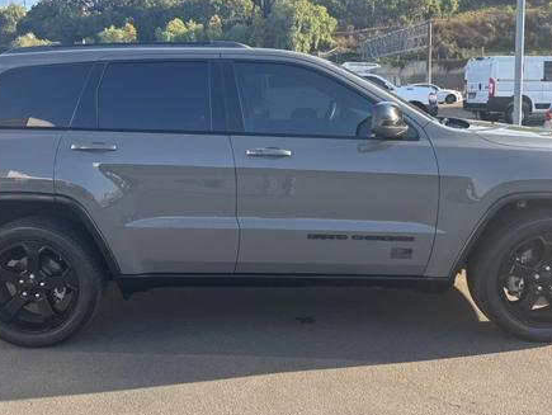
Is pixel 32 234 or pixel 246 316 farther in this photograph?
pixel 246 316

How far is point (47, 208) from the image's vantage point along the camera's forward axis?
3.69 metres

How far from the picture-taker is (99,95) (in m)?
3.64

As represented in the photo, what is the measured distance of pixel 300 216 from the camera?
3.57 meters

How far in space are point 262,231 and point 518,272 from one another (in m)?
1.61

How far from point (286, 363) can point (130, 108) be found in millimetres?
1806

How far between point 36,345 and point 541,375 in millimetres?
3015

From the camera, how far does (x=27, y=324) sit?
12.5 feet

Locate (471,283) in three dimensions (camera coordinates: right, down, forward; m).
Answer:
(1.21, 0.47, 3.80)

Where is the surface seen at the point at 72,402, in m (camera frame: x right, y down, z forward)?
(-1.07, 1.03, 3.17)

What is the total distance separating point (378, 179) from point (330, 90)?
2.08 ft

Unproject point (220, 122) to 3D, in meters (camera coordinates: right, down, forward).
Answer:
(-0.34, -0.52, 3.60)

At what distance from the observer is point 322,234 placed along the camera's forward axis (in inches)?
141

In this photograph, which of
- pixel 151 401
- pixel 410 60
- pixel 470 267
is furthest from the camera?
pixel 410 60

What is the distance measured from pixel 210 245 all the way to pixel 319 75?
124 cm

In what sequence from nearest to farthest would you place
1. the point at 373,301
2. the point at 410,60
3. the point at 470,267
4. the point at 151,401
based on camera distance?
1. the point at 151,401
2. the point at 470,267
3. the point at 373,301
4. the point at 410,60

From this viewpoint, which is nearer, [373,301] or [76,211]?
[76,211]

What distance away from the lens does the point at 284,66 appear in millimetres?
3703

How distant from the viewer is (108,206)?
3.55 m

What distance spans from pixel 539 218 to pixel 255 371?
1.91m

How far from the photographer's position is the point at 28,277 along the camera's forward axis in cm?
371

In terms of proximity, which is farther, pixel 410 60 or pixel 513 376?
pixel 410 60

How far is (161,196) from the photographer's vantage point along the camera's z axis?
3547 mm
